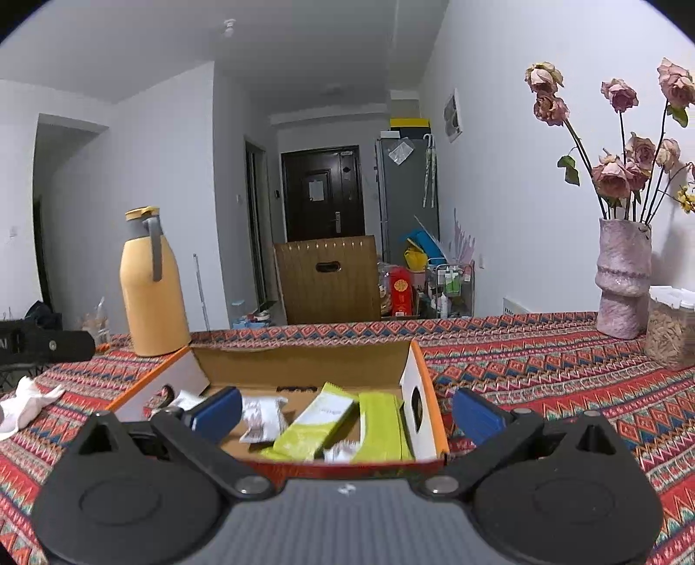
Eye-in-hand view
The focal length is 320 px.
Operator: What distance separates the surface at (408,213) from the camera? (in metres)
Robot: 2.949
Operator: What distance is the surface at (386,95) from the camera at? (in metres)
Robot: 3.535
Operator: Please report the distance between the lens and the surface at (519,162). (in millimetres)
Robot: 1144
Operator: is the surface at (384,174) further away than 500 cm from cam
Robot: nope
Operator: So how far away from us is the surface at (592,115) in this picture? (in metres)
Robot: 0.583
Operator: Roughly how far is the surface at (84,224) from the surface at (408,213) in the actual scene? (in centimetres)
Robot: 354.3
